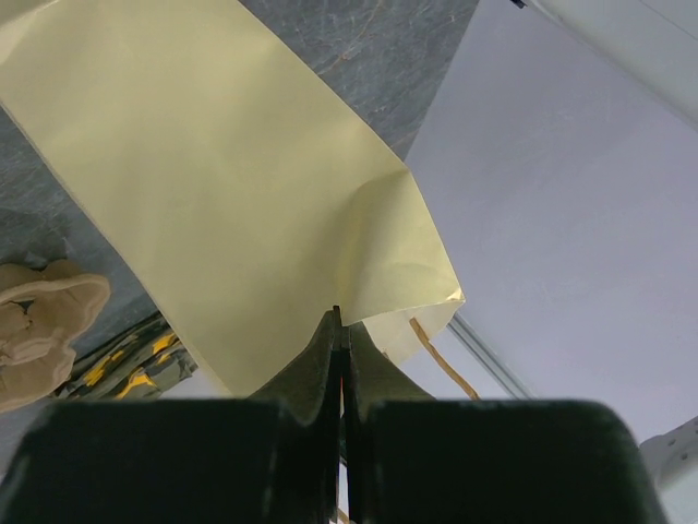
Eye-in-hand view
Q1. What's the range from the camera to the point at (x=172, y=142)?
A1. 18.3 cm

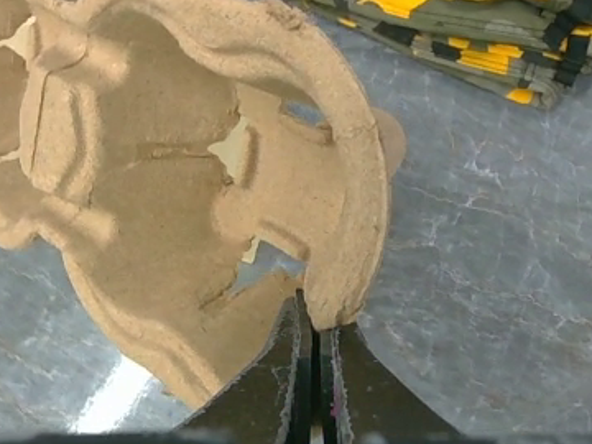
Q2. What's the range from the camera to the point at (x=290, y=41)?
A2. 11.6 cm

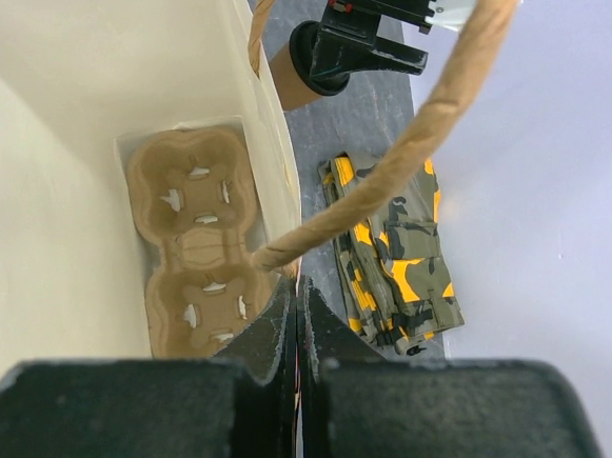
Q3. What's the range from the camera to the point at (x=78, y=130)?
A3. 28.9 cm

